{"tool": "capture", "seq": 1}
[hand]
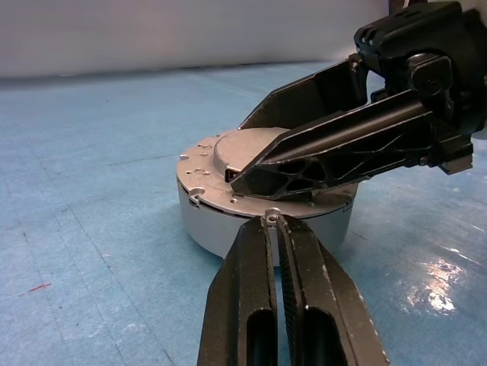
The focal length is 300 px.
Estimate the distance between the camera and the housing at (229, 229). 4.5 in
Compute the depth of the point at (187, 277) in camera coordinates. 5.2 in
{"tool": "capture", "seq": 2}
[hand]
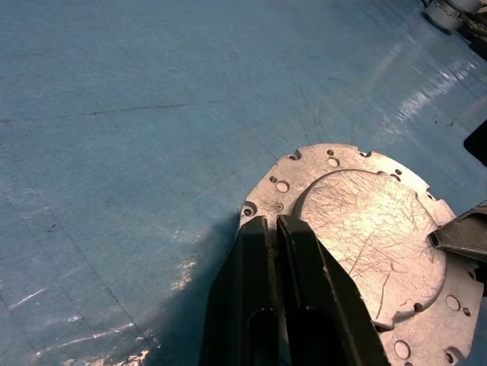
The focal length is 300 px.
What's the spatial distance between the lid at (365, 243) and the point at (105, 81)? 6.0 in
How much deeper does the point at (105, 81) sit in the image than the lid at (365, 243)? 2.0 in
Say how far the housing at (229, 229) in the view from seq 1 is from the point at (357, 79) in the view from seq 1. 3.8 in
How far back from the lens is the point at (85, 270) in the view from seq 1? 5.2 in
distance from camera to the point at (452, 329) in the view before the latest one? 4.5 in
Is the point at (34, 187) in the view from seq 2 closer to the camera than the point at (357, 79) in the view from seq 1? Yes
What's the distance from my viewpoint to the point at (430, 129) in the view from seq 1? 3.9 in
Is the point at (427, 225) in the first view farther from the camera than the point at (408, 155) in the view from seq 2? No
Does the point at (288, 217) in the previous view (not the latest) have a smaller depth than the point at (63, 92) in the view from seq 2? Yes
